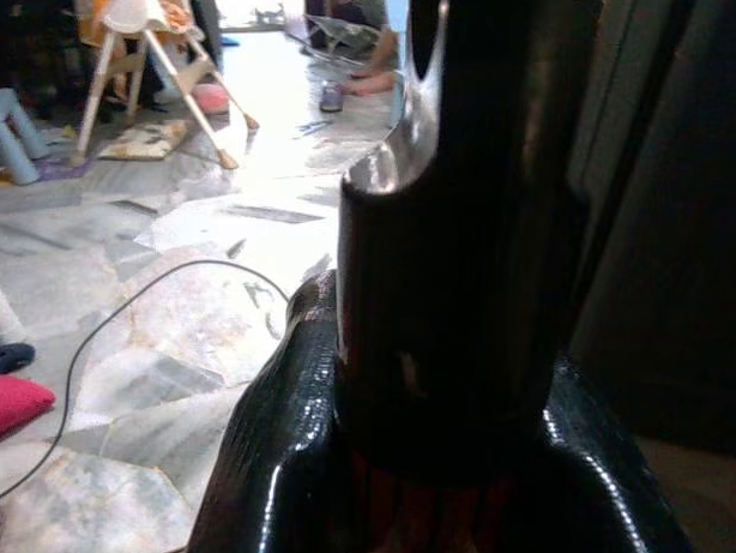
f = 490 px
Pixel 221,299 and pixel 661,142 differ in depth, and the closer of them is pixel 661,142.
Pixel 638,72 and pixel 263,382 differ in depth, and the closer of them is pixel 263,382.
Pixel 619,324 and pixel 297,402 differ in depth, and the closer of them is pixel 297,402.
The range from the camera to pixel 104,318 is 1.250 meters.
